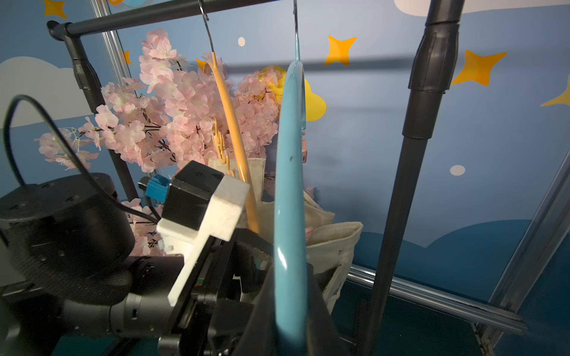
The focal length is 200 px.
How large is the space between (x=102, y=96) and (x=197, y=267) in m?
0.445

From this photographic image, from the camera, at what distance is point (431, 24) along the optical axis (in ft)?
0.538

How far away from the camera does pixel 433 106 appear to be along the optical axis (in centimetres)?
17.9

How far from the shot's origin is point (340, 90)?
0.464 meters

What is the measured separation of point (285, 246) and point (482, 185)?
555 mm

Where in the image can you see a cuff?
(332, 240)

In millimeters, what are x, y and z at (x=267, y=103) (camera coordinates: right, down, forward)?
(-43, -154, 506)

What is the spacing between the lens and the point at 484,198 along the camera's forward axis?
43.5cm

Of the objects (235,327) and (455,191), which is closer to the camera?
(235,327)

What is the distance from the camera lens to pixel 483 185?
0.427 metres

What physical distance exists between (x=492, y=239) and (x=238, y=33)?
0.764m

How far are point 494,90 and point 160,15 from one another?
1.882 ft

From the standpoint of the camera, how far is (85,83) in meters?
0.387

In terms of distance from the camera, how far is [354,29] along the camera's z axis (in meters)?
0.407

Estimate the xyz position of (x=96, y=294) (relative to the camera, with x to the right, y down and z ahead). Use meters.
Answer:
(-0.143, 0.089, 0.151)

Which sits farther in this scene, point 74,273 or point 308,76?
point 308,76

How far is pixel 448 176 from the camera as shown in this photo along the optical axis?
1.471ft

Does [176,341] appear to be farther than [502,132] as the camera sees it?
No
